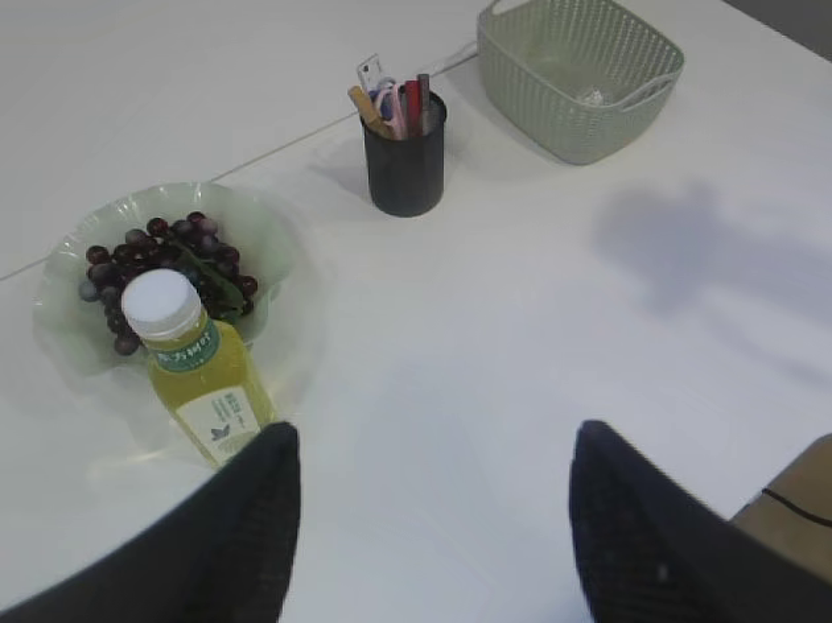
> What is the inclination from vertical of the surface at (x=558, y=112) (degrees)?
8
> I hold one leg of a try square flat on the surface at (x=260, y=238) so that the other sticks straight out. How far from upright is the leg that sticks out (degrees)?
31
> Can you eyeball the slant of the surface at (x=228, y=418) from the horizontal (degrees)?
90
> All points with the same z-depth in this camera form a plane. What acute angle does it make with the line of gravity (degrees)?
56
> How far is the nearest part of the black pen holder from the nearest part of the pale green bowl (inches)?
3.9
